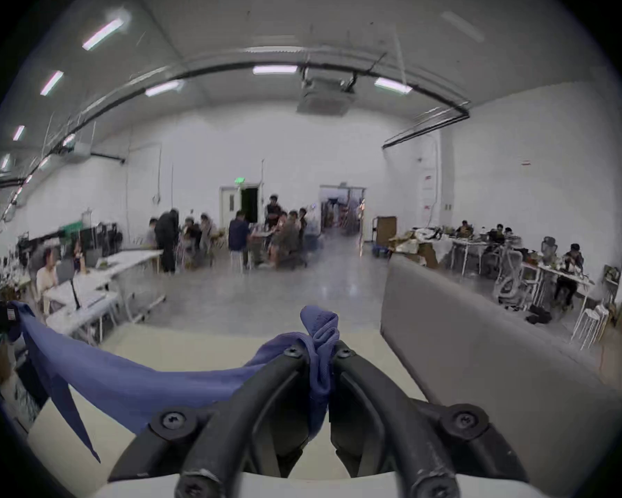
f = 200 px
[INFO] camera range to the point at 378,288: 3.2m
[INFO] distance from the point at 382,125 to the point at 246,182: 5.5m
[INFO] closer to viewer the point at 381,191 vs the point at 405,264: the point at 405,264
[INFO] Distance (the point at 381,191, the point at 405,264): 6.7m
